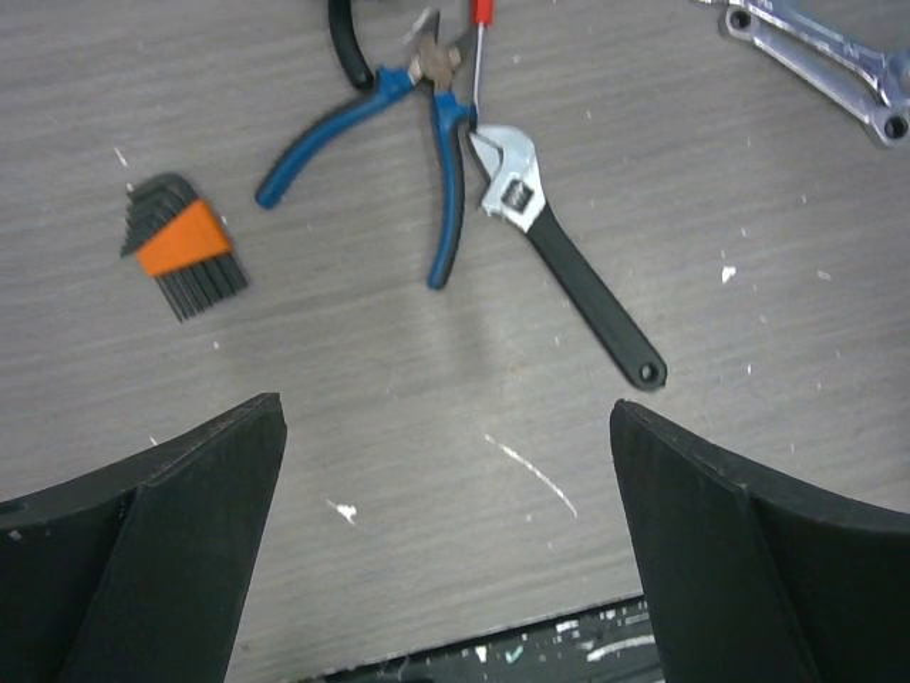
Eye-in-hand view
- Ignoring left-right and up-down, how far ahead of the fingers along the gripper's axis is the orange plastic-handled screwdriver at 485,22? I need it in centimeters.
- Estimated 26.1 cm.
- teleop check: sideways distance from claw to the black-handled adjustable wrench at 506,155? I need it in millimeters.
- Should be 31 mm to the right.
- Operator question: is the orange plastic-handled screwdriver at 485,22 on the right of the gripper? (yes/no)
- yes
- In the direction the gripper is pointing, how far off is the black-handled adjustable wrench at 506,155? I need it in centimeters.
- 20.7 cm forward.
